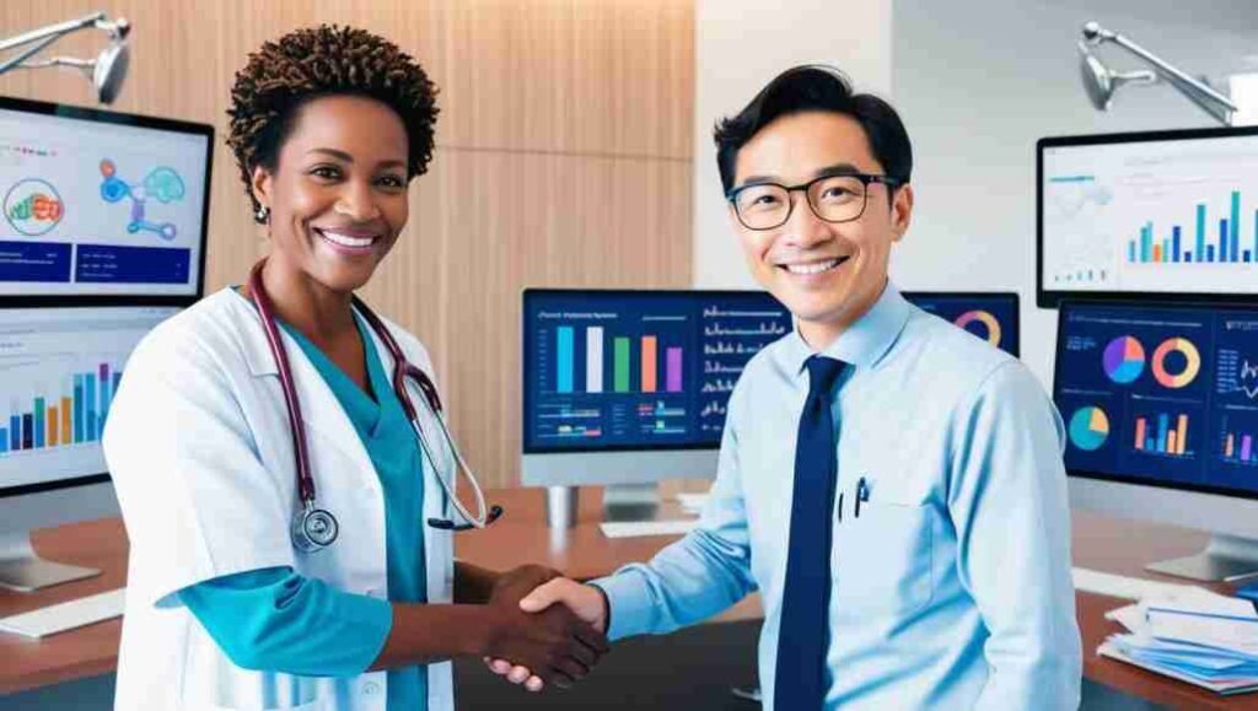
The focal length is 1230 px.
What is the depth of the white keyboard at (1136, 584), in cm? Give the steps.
Edges: (1072, 569), (1199, 590)
Physical size ≈ 22.5 cm
Size in the image = √((1199 − 1072)² + (590 − 569)²) = 129 px
Distance from the camera = focal length × physical size / size in the image = 1230 × 22.5 / 129 = 214.5 cm
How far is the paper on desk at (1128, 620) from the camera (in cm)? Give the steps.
Edges: (1104, 615), (1146, 615)
Physical size ≈ 6.5 cm
Size in the image = 1146 − 1104 = 42 px
Distance from the camera = focal length × physical size / size in the image = 1230 × 6.5 / 42 = 190.4 cm
